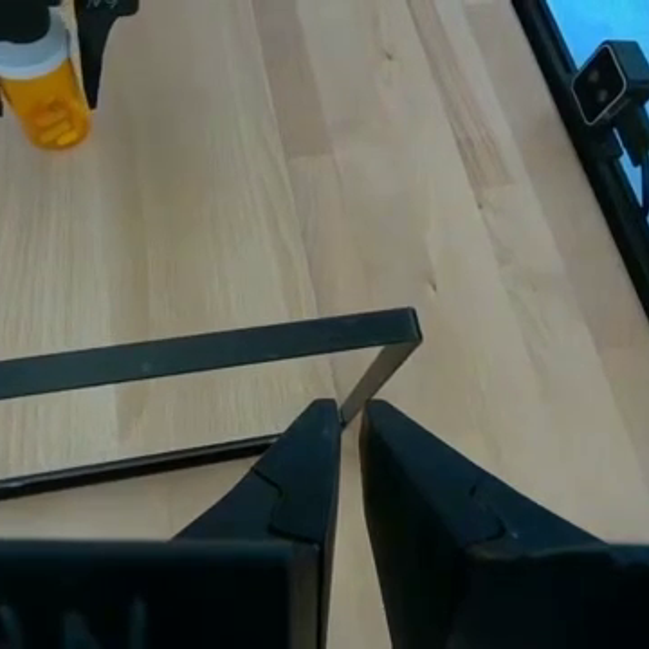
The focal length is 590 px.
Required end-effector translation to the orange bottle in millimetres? 142 millimetres to the left, then 78 millimetres up, then 217 millimetres forward
